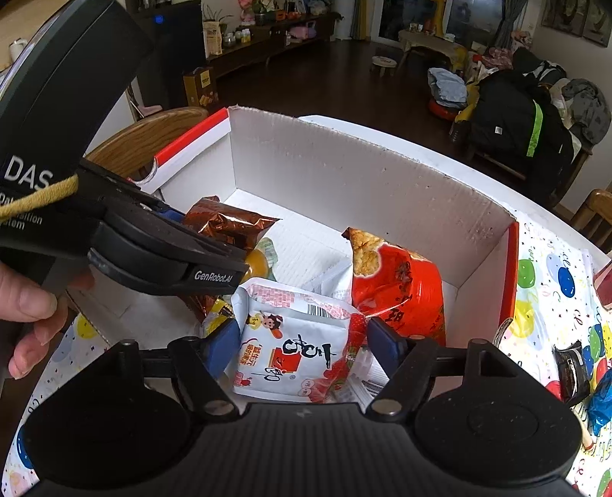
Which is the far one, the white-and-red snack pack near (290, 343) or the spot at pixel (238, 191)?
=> The spot at pixel (238, 191).
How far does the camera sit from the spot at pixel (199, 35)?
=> 152.9cm.
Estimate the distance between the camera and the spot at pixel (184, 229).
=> 12.4cm.
